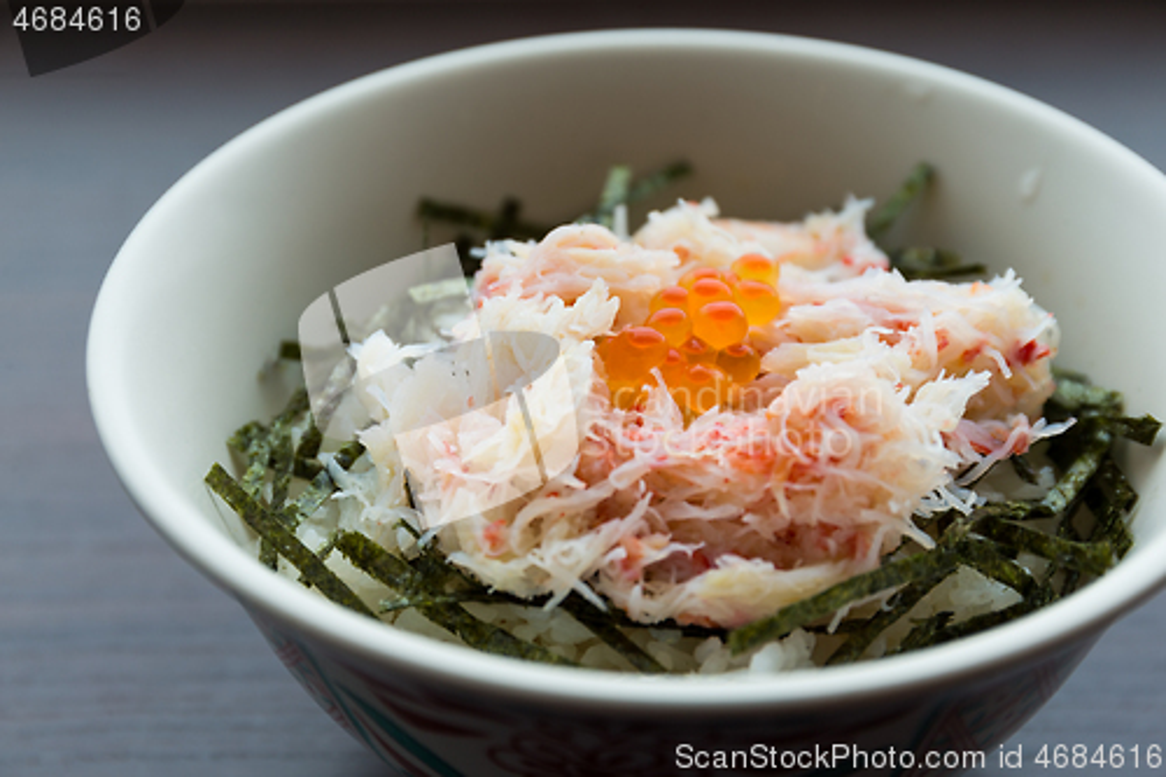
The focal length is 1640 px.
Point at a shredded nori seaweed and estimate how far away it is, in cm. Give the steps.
Pixel: (283, 540)
Edge pixels: (208, 472), (374, 617)
Size in pixels = √((374 - 208)² + (617 - 472)²) = 220 px
Actual size ≈ 2.5 cm
Distance = focal length × actual size / size in pixels = 1640 × 2.5 / 220 = 18.6 cm
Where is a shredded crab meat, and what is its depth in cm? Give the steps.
Pixel: (752, 458)
Edge pixels: (374, 458), (1045, 374)
Size in pixels = √((1045 - 374)² + (458 - 374)²) = 676 px
Actual size ≈ 7.2 cm
Distance = focal length × actual size / size in pixels = 1640 × 7.2 / 676 = 17.5 cm
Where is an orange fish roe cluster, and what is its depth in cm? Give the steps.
Pixel: (696, 337)
Edge pixels: (612, 400), (777, 274)
Size in pixels = √((777 - 612)² + (400 - 274)²) = 208 px
Actual size ≈ 2.4 cm
Distance = focal length × actual size / size in pixels = 1640 × 2.4 / 208 = 18.9 cm
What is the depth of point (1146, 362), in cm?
20.0
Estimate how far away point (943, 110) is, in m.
0.229
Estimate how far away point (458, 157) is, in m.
0.236
